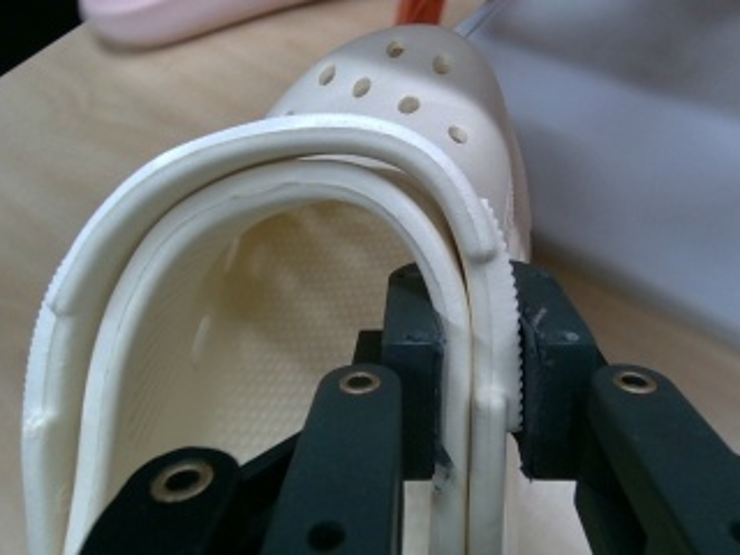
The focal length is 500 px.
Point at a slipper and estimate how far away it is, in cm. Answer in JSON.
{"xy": [213, 294], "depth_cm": 12.6}
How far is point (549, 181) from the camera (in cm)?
22.7
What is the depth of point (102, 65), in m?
0.335
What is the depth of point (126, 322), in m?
0.087
